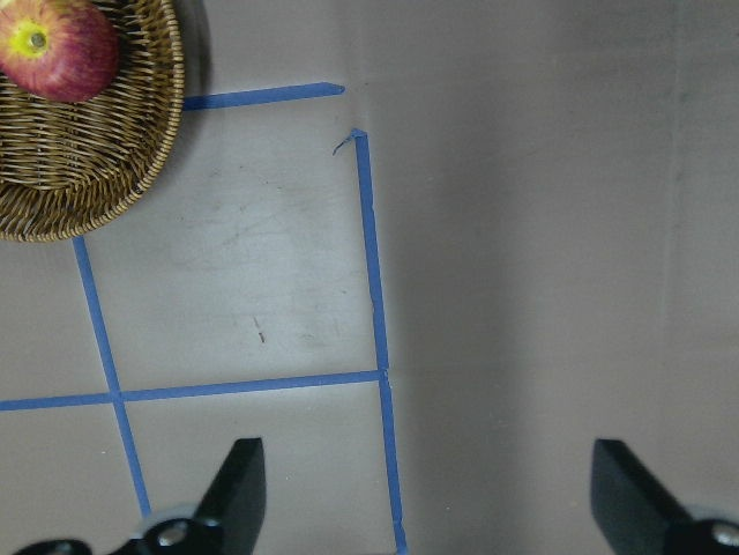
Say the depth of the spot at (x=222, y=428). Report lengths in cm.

Looks like 49.1 cm.

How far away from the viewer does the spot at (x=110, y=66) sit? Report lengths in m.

I'd estimate 0.369 m.

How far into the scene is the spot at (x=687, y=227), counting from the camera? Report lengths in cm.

43.1 cm or so.

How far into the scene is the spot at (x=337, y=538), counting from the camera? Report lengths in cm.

Around 52.8 cm.

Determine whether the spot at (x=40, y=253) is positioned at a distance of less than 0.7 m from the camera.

Yes

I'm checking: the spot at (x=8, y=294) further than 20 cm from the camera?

Yes

